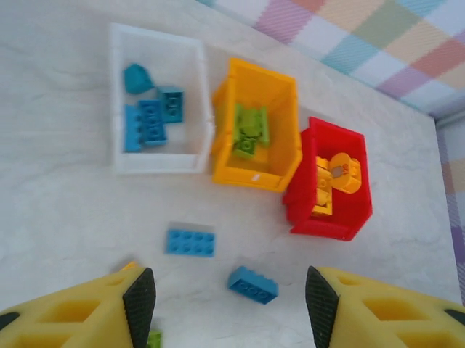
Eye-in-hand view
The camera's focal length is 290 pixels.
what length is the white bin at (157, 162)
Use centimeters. 18.6 cm.
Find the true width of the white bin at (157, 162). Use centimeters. 12.4 cm.
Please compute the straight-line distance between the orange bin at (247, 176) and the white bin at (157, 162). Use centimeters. 12.9 cm.
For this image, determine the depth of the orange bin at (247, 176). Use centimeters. 41.3 cm.
